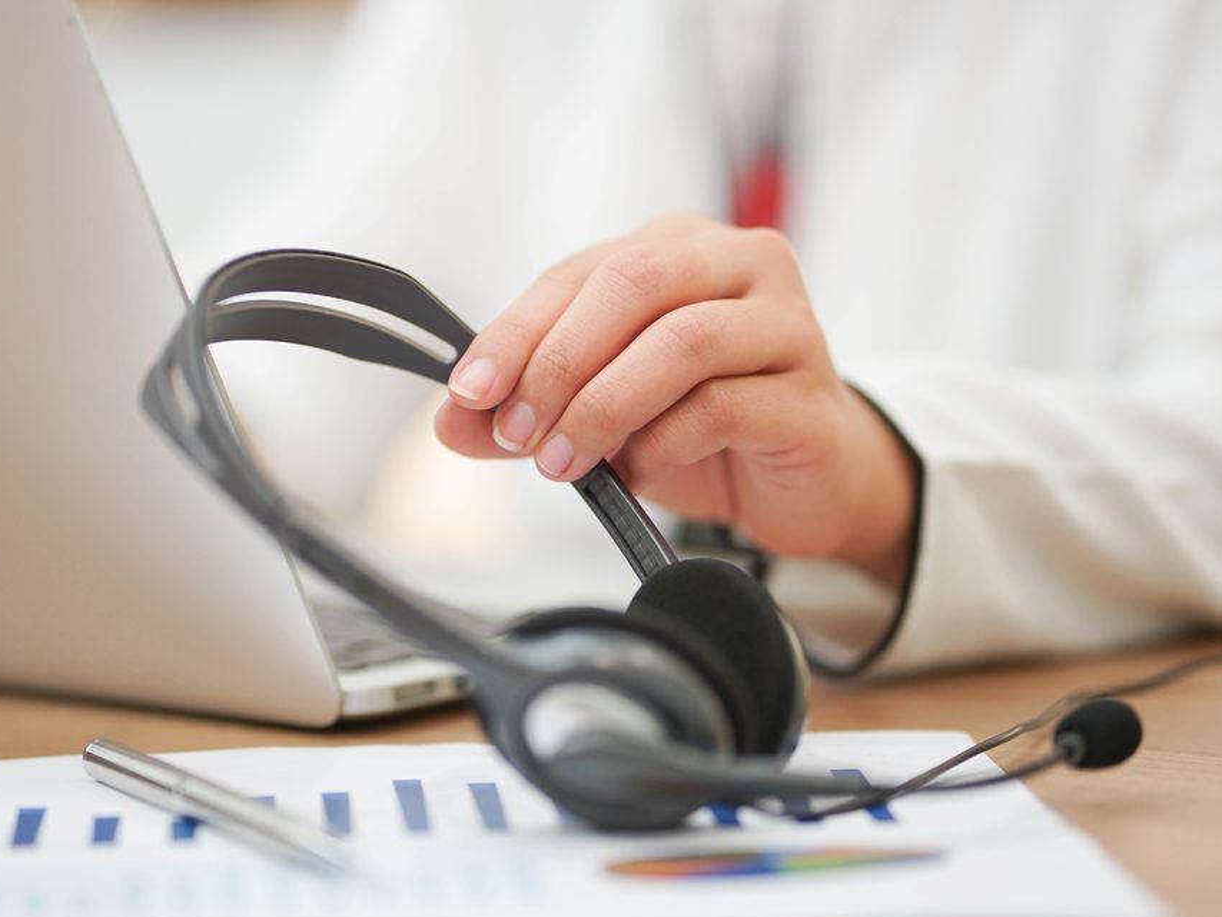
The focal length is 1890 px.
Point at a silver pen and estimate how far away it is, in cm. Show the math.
Location: (209, 804)
Opposite edges: (83, 750), (346, 861)
Size in the image = √((346 - 83)² + (861 - 750)²) = 285 px
True size ≈ 6.4 cm
Distance from the camera = focal length · true size / size in the image = 1890 · 6.4 / 285 = 42.4 cm
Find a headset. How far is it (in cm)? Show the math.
Location: (563, 670)
Opposite edges: (176, 335), (1112, 764)
Size in the image = √((1112 - 176)² + (764 - 335)²) = 1030 px
True size ≈ 21.8 cm
Distance from the camera = focal length · true size / size in the image = 1890 · 21.8 / 1030 = 40.0 cm
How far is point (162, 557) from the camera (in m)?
0.494
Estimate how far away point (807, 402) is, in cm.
54.9
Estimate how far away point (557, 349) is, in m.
0.496
